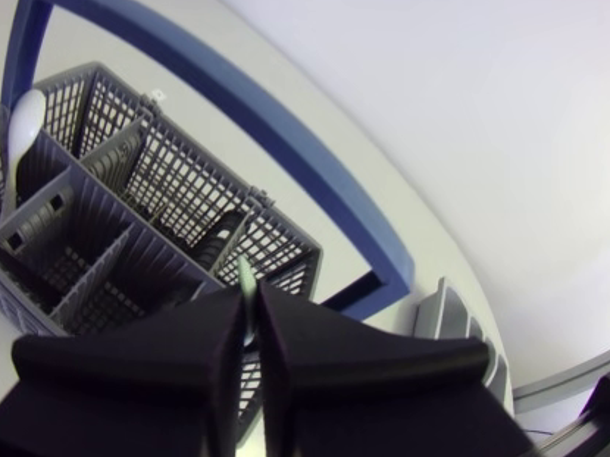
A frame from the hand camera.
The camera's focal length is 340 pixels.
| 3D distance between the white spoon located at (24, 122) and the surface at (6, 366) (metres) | 0.17 |
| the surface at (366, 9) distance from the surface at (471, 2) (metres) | 0.21 |
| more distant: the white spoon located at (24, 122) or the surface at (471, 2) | surface at (471, 2) |
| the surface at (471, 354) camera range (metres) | 0.04 |
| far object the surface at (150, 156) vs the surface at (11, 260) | surface at (150, 156) |
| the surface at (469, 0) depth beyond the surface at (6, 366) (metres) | 0.31 |
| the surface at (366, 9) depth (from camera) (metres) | 0.55 |
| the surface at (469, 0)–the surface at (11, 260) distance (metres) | 0.72 |
